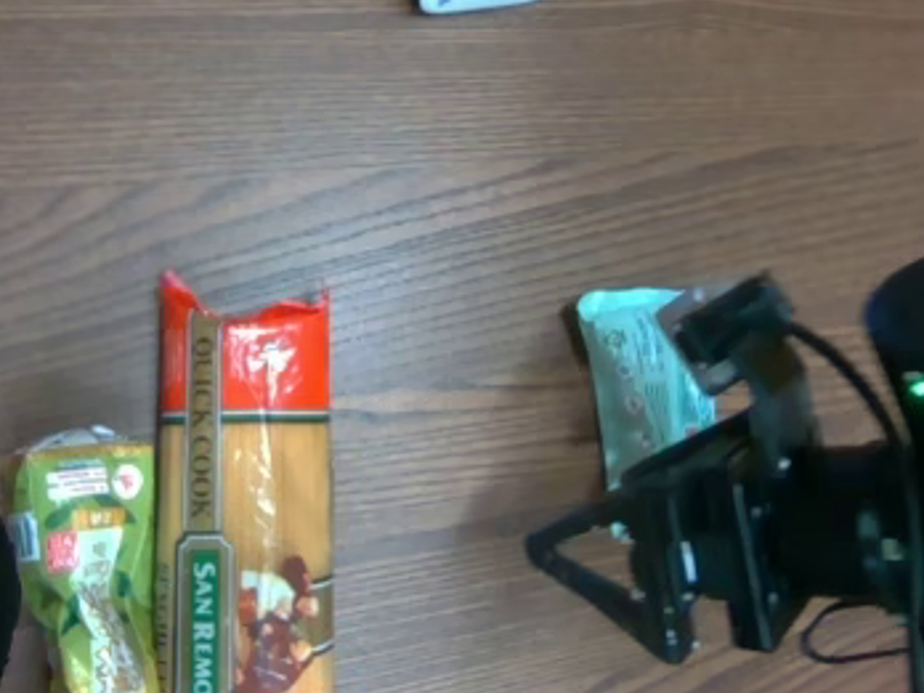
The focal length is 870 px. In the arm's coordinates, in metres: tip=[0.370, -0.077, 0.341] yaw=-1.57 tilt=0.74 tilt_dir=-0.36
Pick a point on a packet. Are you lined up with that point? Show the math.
Packet: pixel (248, 399)
Going straight down, the gripper lands at: (232, 481)
Offset right in the picture ≈ 0.005 m
Offset up in the picture ≈ 0.036 m
Picture right, in the arm's axes = (cos(yaw), sin(yaw)) = (cos(-1.57), sin(-1.57)) = (0.001, -1.000)
Picture up, in the arm's axes = (-sin(yaw), cos(yaw)) = (1.000, 0.001)
Move = offset right × picture right + offset up × picture up = 0.005 × (0.001, -1.000) + 0.036 × (1.000, 0.001) = (0.036, -0.005) m
New position = tip + move = (0.370, -0.077) + (0.036, -0.005) = (0.406, -0.082) m
Distance to move = √(0.036² + (-0.005)²) = 0.036 m
Lined up (within 0.02 m)? 0.036 ≥ 0.02, so no
